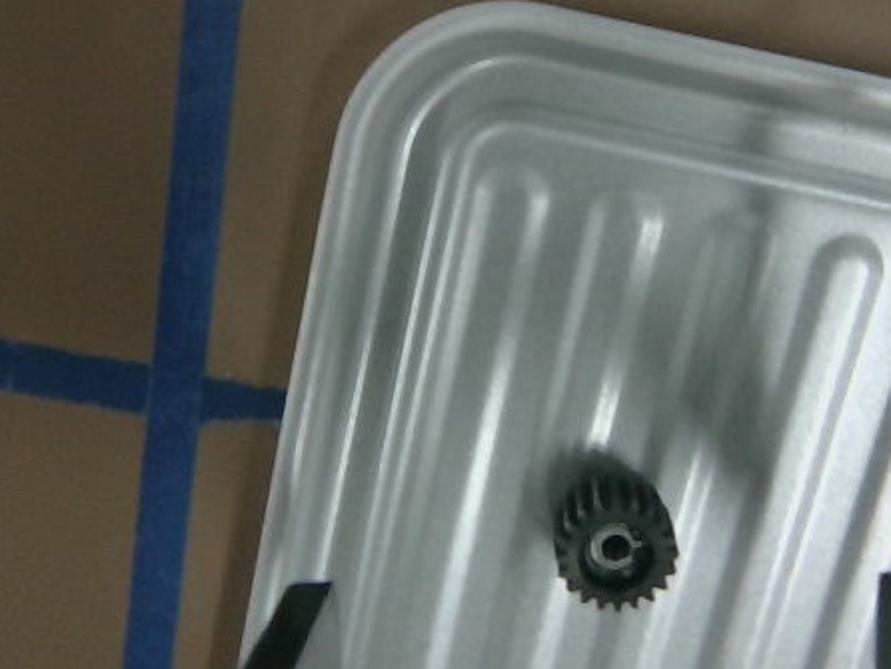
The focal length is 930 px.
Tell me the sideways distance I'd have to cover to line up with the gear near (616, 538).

right: 0.1 inches

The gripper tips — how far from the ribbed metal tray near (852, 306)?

2.7 inches

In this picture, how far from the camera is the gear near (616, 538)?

6.5 inches

